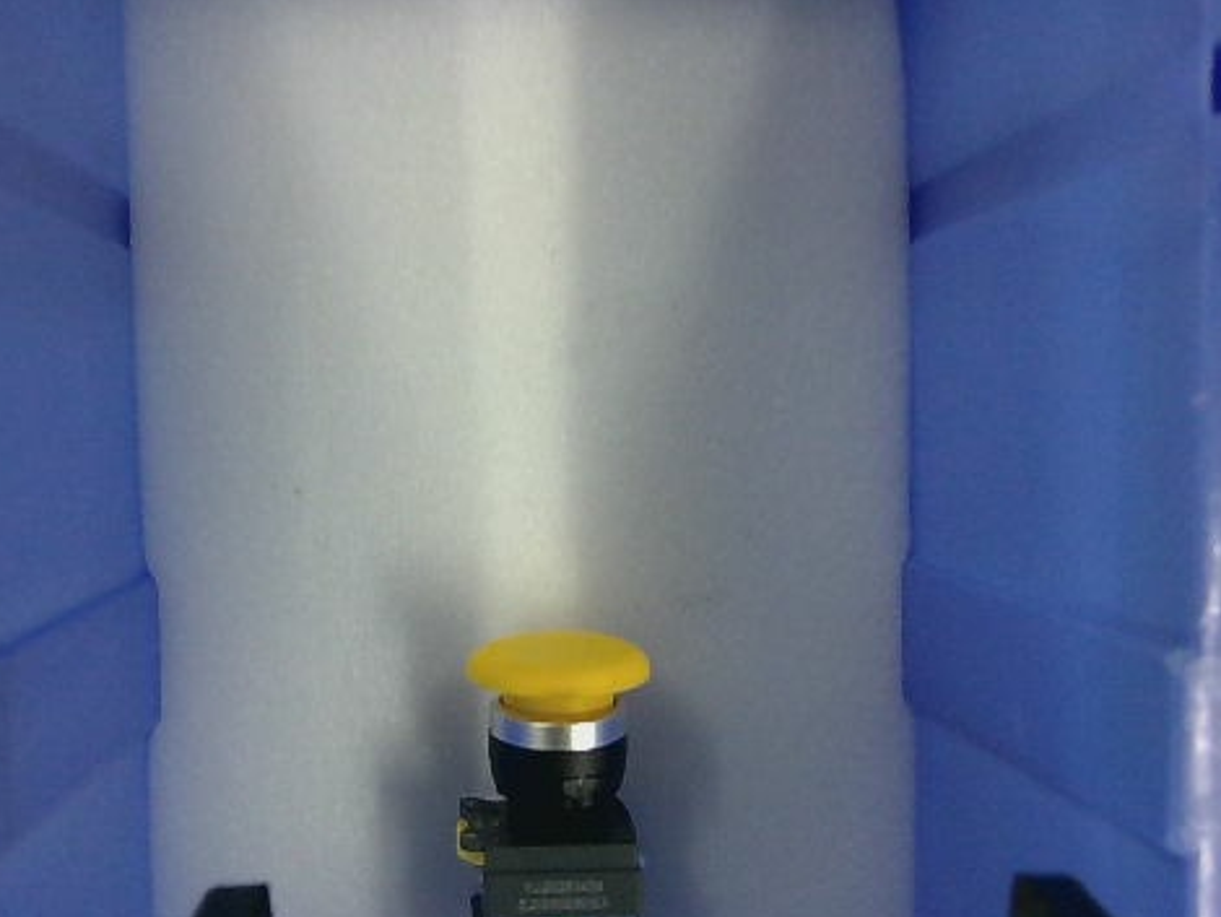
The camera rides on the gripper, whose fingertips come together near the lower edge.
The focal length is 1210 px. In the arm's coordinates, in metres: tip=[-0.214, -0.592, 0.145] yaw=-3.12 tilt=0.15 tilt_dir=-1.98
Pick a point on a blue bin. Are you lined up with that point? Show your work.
Blue bin: at (1092, 19)
Where the gripper would land: (579, 763)
Error right in the picture ≈ 0.084 m
Error up in the picture ≈ 0.132 m
Picture right, in the arm's axes = (cos(yaw), sin(yaw)) = (cos(-3.12), sin(-3.12)) = (-1.000, -0.022)
Picture up, in the arm's axes = (-sin(yaw), cos(yaw)) = (0.022, -1.000)
Move = error right × picture right + error up × picture up = 0.084 × (-1.000, -0.022) + 0.132 × (0.022, -1.000) = (-0.081, -0.134) m
Target = tip + move = (-0.214, -0.592) + (-0.081, -0.134) = (-0.295, -0.726) m
Length of the move = √((-0.081)² + (-0.134)²) = 0.157 m
Lined up (within 0.02 m)? 0.157 ≥ 0.02, so no
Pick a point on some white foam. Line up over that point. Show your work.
White foam: at (520, 240)
Where the gripper would land: (579, 763)
Error right in the picture ≈ -0.009 m
Error up in the picture ≈ 0.114 m
Picture right, in the arm's axes = (cos(yaw), sin(yaw)) = (cos(-3.12), sin(-3.12)) = (-1.000, -0.022)
Picture up, in the arm's axes = (-sin(yaw), cos(yaw)) = (0.022, -1.000)
Move = error right × picture right + error up × picture up = -0.009 × (-1.000, -0.022) + 0.114 × (0.022, -1.000) = (0.012, -0.114) m
Target = tip + move = (-0.214, -0.592) + (0.012, -0.114) = (-0.202, -0.706) m
Length of the move = √(0.012² + (-0.114)²) = 0.115 m
Lined up before moving (within 0.02 m)? 0.115 ≥ 0.02, so no
